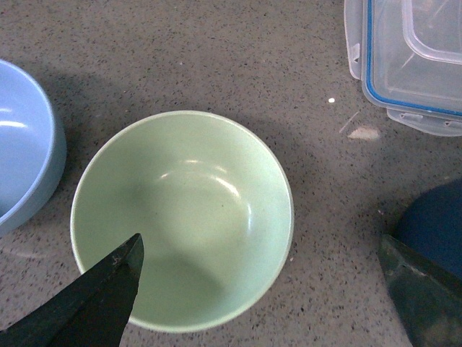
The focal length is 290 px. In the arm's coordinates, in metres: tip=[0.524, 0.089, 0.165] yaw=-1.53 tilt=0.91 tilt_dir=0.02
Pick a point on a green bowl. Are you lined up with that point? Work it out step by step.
Green bowl: at (185, 178)
Going straight down, the gripper lands at: (236, 268)
Error right in the image ≈ -0.042 m
Error up in the image ≈ 0.069 m
Image right, in the arm's axes = (cos(yaw), sin(yaw)) = (cos(-1.53), sin(-1.53)) = (0.041, -0.999)
Image up, in the arm's axes = (-sin(yaw), cos(yaw)) = (0.999, 0.041)
Move = error right * image right + error up * image up = -0.042 * (0.041, -0.999) + 0.069 * (0.999, 0.041) = (0.067, 0.045) m
Target = tip + move = (0.524, 0.089) + (0.067, 0.045) = (0.591, 0.134) m
Distance to move = sqrt(0.067^2 + 0.045^2) = 0.081 m
Lined up (within 0.02 m)? 0.081 >= 0.02, so no
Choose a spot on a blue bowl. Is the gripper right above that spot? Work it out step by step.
Blue bowl: at (32, 140)
Going straight down, the gripper lands at: (236, 268)
Error right in the image ≈ -0.171 m
Error up in the image ≈ 0.099 m
Image right, in the arm's axes = (cos(yaw), sin(yaw)) = (cos(-1.53), sin(-1.53)) = (0.041, -0.999)
Image up, in the arm's axes = (-sin(yaw), cos(yaw)) = (0.999, 0.041)
Move = error right * image right + error up * image up = -0.171 * (0.041, -0.999) + 0.099 * (0.999, 0.041) = (0.092, 0.175) m
Target = tip + move = (0.524, 0.089) + (0.092, 0.175) = (0.616, 0.264) m
Distance to move = sqrt(0.092^2 + 0.175^2) = 0.198 m
Lined up (within 0.02 m)? 0.198 >= 0.02, so no
